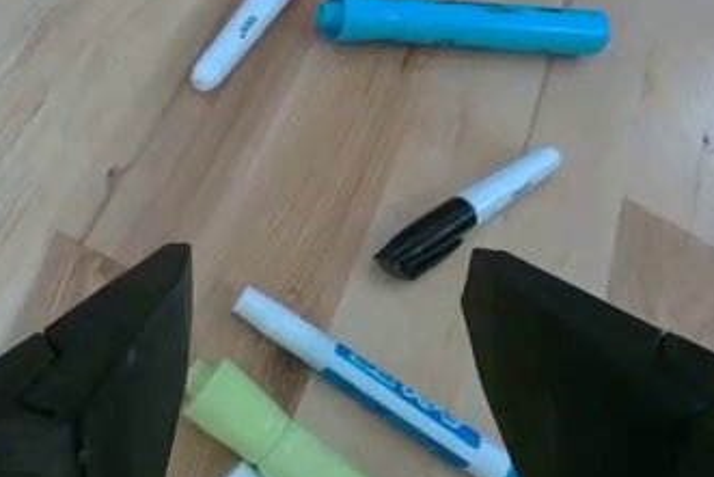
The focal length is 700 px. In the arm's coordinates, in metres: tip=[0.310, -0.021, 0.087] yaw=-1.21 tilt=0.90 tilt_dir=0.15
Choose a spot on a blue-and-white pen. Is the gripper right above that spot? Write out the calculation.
Blue-and-white pen: pixel (348, 370)
Where the gripper would land: (228, 390)
Offset right in the picture ≈ 0.035 m
Offset up in the picture ≈ 0.008 m
Picture right, in the arm's axes = (cos(yaw), sin(yaw)) = (cos(-1.21), sin(-1.21)) = (0.353, -0.936)
Picture up, in the arm's axes = (-sin(yaw), cos(yaw)) = (0.936, 0.353)
Move = offset right × picture right + offset up × picture up = 0.035 × (0.353, -0.936) + 0.008 × (0.936, 0.353) = (0.020, -0.030) m
Goal = tip + move = (0.310, -0.021) + (0.020, -0.030) = (0.330, -0.051) m
Length of the move = √(0.020² + (-0.030)²) = 0.036 m
Lined up (within 0.02 m)? 0.036 ≥ 0.02, so no
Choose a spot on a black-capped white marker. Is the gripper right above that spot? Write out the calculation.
Black-capped white marker: pixel (426, 244)
Where the gripper would land: (228, 390)
Offset right in the picture ≈ 0.063 m
Offset up in the picture ≈ 0.048 m
Picture right, in the arm's axes = (cos(yaw), sin(yaw)) = (cos(-1.21), sin(-1.21)) = (0.353, -0.936)
Picture up, in the arm's axes = (-sin(yaw), cos(yaw)) = (0.936, 0.353)
Move = offset right × picture right + offset up × picture up = 0.063 × (0.353, -0.936) + 0.048 × (0.936, 0.353) = (0.067, -0.042) m
Goal = tip + move = (0.310, -0.021) + (0.067, -0.042) = (0.377, -0.063) m
Length of the move = √(0.067² + (-0.042)²) = 0.079 m
Lined up (within 0.02 m)? 0.079 ≥ 0.02, so no
